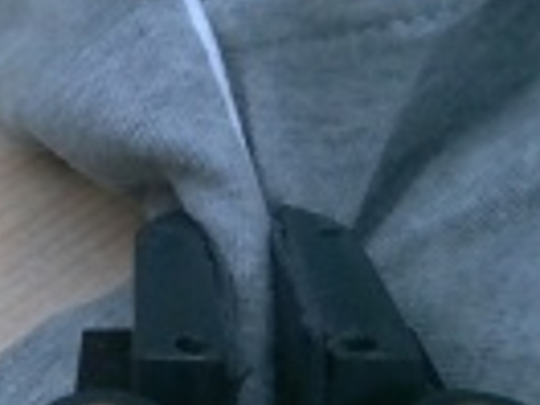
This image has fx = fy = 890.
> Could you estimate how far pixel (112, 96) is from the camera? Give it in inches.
About 4.4 in.
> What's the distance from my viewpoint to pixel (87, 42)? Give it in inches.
It's about 4.8 in away.
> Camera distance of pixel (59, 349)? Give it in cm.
It's about 10.5 cm away.
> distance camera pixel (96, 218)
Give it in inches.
About 5.3 in.
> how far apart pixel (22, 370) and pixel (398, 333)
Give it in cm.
Close to 4.6 cm.
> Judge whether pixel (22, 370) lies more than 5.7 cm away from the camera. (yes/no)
yes
